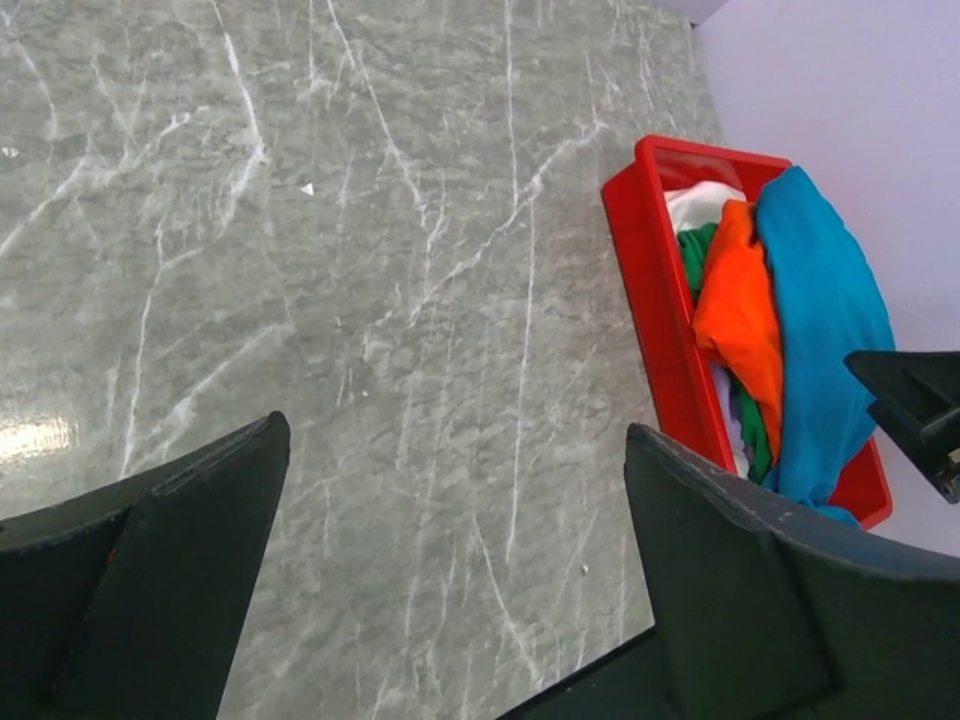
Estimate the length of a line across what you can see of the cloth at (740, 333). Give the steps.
Physical span ≈ 7.2 cm
Endpoints: (697, 341), (778, 326)
Apparent span = √((778 − 697)² + (341 − 326)²) = 82 px
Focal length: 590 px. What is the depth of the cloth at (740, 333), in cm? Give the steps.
Depth = focal length × physical span / apparent span = 590 × 7.2 / 82 = 51.8 cm
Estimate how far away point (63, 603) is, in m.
0.071
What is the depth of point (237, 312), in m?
0.391
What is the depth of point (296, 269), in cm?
42.0
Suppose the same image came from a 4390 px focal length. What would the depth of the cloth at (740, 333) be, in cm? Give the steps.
Depth = focal length × physical span / apparent span = 4390 × 7.2 / 82 = 385.5 cm
